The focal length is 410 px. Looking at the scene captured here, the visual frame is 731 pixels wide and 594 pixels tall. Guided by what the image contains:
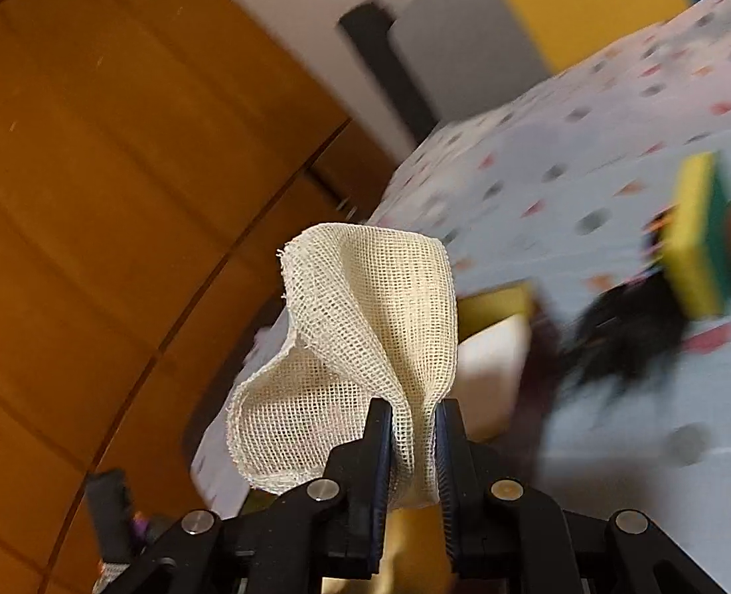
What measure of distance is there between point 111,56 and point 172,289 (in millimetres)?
821

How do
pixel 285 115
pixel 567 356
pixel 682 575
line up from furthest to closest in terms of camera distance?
pixel 285 115 → pixel 567 356 → pixel 682 575

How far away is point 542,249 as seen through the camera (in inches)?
14.85

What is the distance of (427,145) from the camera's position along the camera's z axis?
3.063 feet

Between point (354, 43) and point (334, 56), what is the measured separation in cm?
26.3

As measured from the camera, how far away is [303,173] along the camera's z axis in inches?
53.87

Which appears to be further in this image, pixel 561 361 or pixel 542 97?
pixel 542 97

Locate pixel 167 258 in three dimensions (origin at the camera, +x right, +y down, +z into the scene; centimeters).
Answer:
(-56.0, -10.8, 105.2)

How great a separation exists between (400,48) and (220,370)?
1.019 metres

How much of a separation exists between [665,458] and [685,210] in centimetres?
15.1

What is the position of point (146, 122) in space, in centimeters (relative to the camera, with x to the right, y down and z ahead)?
(-68.6, -52.9, 104.1)

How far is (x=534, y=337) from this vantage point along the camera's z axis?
0.256m

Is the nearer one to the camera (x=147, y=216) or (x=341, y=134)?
(x=147, y=216)

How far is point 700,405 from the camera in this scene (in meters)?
0.170

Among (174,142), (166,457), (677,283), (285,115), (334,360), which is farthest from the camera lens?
(285,115)

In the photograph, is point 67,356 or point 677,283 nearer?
point 677,283

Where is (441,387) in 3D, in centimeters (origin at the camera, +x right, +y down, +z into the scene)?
(2.3, 2.8, 12.3)

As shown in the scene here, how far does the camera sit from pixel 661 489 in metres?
0.159

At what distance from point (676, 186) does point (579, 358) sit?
0.199 meters

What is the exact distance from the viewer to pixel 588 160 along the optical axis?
0.451 metres

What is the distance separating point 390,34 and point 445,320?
3.834 feet

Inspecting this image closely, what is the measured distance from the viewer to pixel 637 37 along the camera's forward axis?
55.0 centimetres

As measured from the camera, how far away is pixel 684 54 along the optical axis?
403 mm
